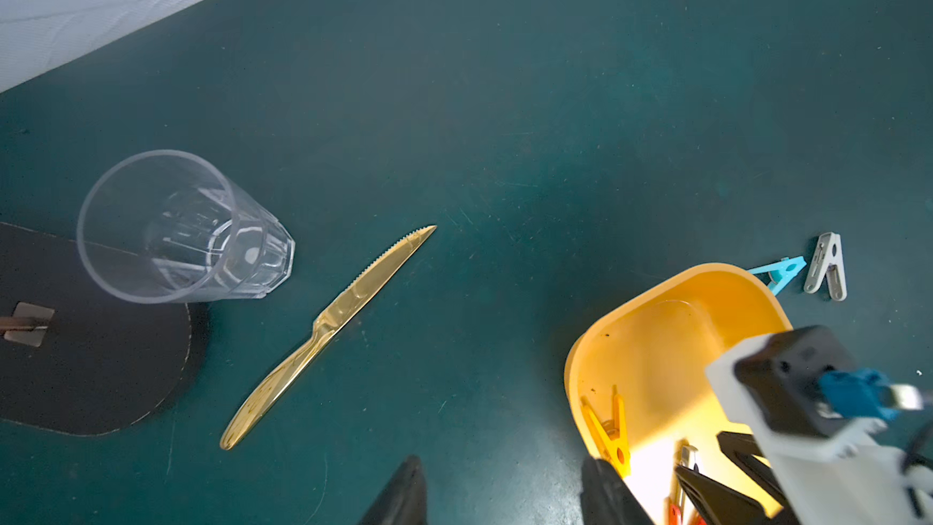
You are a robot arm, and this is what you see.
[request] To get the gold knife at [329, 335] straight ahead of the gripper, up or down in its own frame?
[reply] Shift down.
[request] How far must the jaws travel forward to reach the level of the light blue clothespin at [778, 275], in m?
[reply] Approximately 0.222 m.
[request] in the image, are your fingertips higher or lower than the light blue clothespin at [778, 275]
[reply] In the image, the fingertips appear lower than the light blue clothespin at [778, 275].
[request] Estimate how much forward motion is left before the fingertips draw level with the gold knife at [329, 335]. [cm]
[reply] Something like 17.2 cm.
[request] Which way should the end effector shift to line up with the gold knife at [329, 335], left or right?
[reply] Left!
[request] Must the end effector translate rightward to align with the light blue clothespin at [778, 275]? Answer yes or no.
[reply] Yes.
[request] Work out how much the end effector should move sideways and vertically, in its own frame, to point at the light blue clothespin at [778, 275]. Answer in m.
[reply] Shift 0.237 m right and 0.052 m down.
